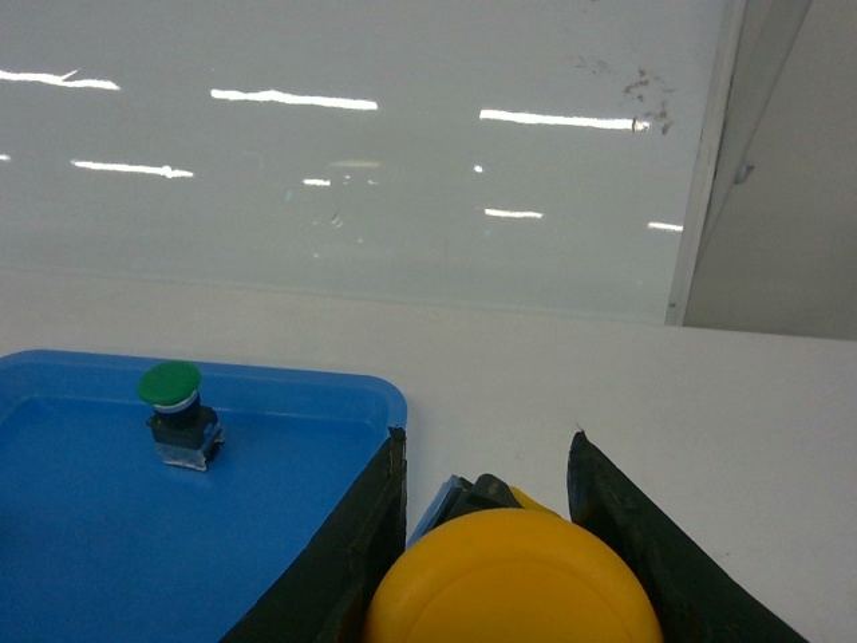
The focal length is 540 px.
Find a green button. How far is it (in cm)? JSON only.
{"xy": [168, 382], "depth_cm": 34.2}
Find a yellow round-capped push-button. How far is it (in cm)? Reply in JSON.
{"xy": [498, 575], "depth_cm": 6.5}
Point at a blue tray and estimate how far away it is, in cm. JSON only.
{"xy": [126, 545], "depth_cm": 33.5}
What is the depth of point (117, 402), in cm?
42.5
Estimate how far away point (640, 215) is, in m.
0.546
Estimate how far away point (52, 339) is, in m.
0.485
